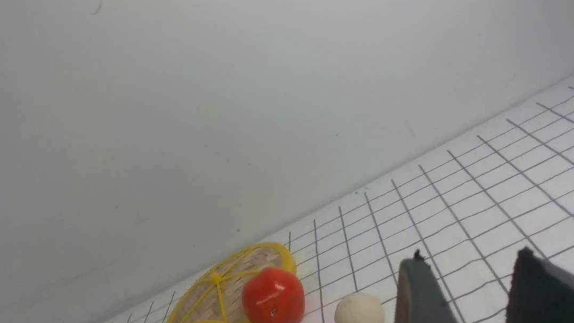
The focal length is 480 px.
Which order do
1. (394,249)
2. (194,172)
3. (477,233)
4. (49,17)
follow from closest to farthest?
(477,233) < (394,249) < (49,17) < (194,172)

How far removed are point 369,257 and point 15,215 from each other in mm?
588

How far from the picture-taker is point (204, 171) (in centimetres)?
77.3

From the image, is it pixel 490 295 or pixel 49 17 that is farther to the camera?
pixel 49 17

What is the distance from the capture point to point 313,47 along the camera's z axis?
69.8 cm

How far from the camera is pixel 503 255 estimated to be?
492mm

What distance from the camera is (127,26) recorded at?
685mm

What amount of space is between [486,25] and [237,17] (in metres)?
0.35

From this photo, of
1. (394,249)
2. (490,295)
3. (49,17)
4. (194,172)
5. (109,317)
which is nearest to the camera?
(490,295)

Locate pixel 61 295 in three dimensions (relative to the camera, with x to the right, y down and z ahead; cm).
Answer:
(-40.4, 24.0, 85.5)

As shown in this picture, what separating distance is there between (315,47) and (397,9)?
12.2cm

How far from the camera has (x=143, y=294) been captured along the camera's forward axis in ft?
2.81

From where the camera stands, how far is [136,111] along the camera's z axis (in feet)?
2.40

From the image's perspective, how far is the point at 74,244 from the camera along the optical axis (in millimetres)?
822

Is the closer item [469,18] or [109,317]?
[469,18]

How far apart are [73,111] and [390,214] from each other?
19.43 inches

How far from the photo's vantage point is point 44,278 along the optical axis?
0.84 metres

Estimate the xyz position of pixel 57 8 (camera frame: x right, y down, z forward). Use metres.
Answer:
(-0.318, -0.212, 0.676)

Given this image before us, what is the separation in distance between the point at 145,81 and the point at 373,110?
342 mm

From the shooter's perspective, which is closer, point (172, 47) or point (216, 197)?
point (172, 47)

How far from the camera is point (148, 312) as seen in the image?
81.9 cm

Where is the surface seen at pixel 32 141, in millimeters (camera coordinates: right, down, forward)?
(-395, -31, 750)

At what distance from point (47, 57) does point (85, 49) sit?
0.06 metres
